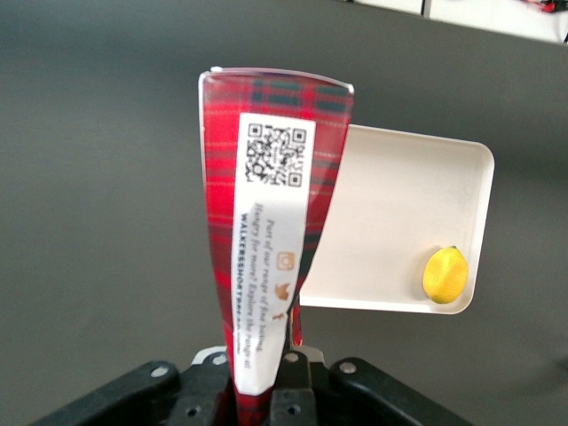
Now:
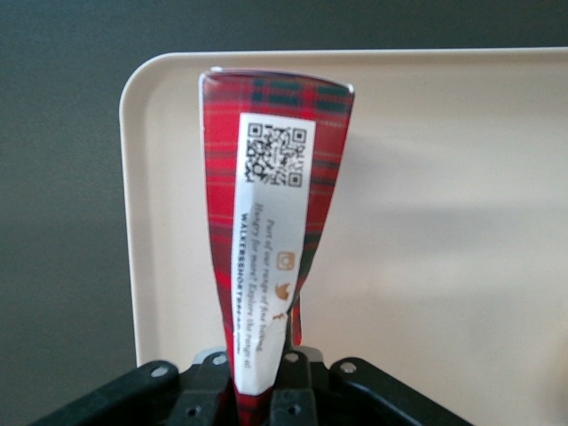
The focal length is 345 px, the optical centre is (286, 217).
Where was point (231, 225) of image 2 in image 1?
moved
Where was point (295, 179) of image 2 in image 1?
moved
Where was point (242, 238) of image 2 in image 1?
moved
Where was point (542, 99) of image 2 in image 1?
[415, 155]
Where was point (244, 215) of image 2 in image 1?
moved
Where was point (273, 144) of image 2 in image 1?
moved
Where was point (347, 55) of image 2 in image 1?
hidden
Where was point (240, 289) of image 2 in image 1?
moved
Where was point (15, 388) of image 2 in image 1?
[172, 251]
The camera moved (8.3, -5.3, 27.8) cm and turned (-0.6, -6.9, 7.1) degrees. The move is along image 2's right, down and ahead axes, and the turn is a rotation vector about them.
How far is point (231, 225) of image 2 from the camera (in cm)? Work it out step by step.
In image 1: it moved, so can't triangulate
Depth by eye: about 8.8 cm
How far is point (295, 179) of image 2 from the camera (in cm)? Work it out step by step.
In image 1: it moved, so can't triangulate
Depth by eye: about 8.5 cm
